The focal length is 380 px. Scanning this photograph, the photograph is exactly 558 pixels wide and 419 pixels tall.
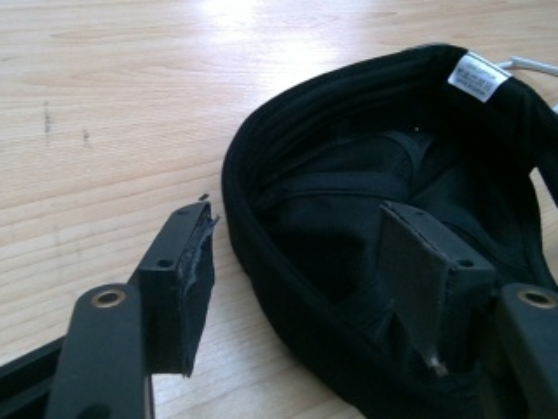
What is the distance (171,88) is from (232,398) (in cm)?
20.3

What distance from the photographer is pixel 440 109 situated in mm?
243

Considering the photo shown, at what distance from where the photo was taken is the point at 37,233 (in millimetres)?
177

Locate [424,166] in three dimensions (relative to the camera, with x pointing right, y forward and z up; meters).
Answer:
(0.087, 0.234, 0.026)

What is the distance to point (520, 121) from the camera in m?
0.21

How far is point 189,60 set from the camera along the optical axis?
28.5 centimetres

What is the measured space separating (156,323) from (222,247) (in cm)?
11.9

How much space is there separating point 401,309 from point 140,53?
0.27 metres

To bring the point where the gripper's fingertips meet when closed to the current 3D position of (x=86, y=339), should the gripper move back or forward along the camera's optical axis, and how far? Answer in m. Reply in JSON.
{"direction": "back", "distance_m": 0.059}

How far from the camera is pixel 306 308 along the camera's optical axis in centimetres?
12.8

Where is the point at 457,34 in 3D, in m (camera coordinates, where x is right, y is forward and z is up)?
(0.180, 0.391, 0.177)

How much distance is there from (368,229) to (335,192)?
0.03 metres

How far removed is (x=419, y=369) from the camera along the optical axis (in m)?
0.16

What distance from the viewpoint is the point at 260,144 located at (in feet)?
0.67

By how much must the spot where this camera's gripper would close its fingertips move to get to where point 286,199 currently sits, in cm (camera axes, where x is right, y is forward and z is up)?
(0.1, 7.9, 1.2)

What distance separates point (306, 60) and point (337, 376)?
250mm

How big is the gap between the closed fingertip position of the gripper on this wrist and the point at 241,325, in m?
0.07

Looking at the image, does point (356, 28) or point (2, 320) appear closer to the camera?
point (2, 320)

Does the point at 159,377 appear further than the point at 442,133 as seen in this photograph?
No

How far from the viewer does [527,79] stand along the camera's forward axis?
14.04 inches

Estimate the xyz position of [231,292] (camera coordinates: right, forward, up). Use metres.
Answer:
(-0.023, 0.177, -0.039)

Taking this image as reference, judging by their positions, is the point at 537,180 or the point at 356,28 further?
the point at 356,28

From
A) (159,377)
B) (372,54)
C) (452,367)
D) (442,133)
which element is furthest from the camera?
(372,54)

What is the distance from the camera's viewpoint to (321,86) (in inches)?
8.69

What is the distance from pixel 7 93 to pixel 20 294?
0.14 metres

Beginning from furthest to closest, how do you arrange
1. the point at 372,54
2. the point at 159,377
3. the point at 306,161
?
the point at 372,54, the point at 306,161, the point at 159,377

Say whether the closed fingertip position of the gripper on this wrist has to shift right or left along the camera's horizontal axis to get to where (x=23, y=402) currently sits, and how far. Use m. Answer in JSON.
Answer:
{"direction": "left", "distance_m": 0.042}
